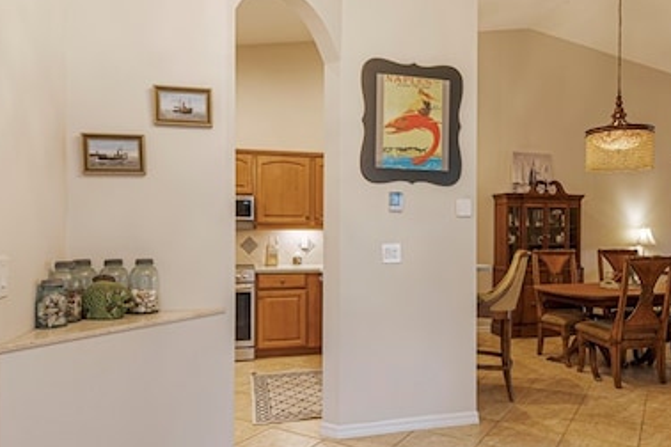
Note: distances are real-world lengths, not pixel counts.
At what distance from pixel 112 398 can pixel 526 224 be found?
5.01 m

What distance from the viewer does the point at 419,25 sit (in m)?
3.13

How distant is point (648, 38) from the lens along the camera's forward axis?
19.4ft

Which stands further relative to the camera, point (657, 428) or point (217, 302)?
point (657, 428)

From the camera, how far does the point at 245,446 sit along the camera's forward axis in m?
2.99

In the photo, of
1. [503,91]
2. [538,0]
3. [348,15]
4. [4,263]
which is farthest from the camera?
[503,91]

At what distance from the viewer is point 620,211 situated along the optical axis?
21.4ft

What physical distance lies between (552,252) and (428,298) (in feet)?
10.1

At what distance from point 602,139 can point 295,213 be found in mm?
3098

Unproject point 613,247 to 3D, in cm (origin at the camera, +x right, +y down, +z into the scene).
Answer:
(362, 31, 645)

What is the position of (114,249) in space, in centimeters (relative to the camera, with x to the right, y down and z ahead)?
(-88, 11, 220)

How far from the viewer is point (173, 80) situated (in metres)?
2.28

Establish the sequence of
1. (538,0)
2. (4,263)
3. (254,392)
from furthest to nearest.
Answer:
(538,0)
(254,392)
(4,263)

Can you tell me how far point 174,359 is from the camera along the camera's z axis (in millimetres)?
2120

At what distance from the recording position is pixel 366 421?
3046mm

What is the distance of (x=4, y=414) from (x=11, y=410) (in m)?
0.02

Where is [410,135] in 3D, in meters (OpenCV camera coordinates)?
(0.46, -0.52, 3.09)

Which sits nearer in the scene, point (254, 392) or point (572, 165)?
point (254, 392)

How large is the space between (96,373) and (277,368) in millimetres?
3012

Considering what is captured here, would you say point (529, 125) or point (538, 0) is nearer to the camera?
point (538, 0)

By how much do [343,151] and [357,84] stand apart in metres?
0.40

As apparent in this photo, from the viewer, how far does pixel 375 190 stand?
120 inches

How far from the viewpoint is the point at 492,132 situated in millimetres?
6297
